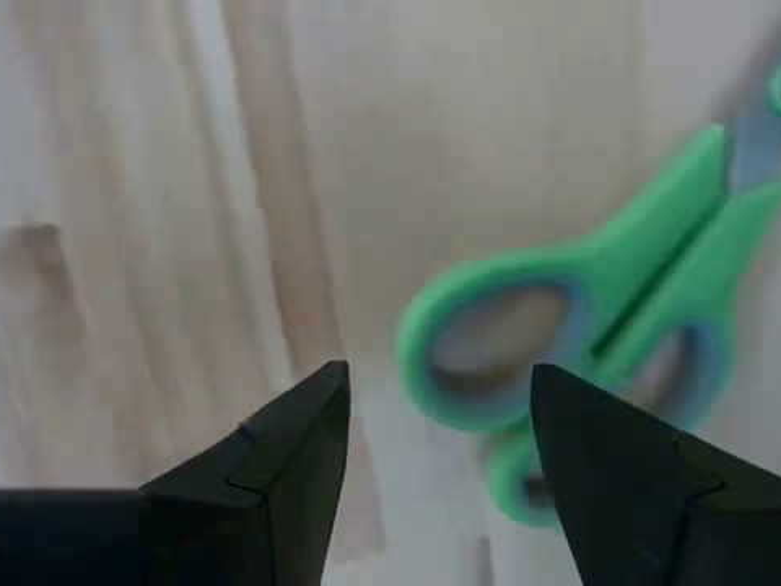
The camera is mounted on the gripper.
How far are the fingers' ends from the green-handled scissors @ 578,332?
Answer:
43mm
